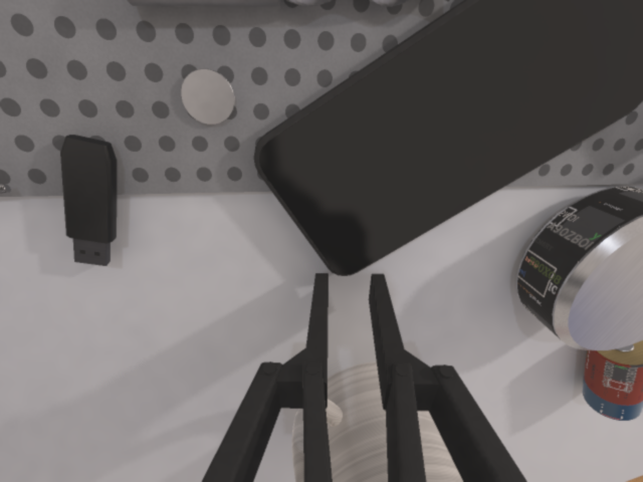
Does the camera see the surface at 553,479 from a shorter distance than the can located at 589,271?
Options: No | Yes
No

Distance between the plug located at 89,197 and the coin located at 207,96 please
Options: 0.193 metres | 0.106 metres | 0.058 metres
0.058 metres

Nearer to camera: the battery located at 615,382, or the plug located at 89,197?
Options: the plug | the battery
the plug

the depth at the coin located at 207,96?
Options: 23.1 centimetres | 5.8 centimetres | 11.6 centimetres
11.6 centimetres

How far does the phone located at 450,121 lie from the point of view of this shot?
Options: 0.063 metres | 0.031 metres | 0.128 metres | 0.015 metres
0.128 metres

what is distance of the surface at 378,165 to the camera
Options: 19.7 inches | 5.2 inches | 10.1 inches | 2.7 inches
5.2 inches

